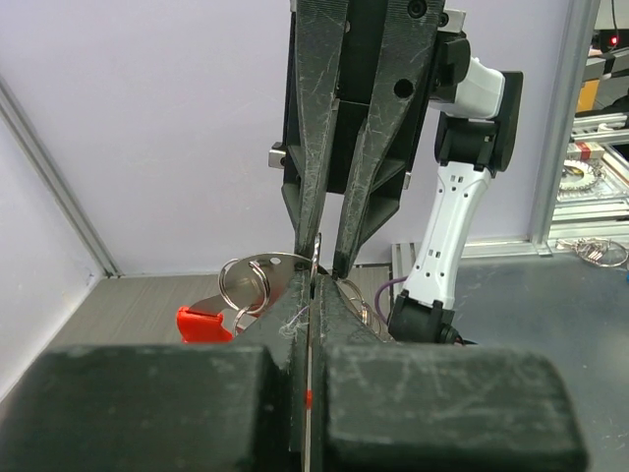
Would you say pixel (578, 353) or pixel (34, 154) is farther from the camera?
Pixel (34, 154).
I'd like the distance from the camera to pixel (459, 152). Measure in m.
0.503 meters.
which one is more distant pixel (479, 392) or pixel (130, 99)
Pixel (130, 99).
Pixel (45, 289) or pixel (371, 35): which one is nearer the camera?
Pixel (371, 35).
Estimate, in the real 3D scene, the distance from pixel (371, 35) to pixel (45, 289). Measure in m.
0.919 meters.
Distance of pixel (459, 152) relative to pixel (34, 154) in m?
0.829 meters.
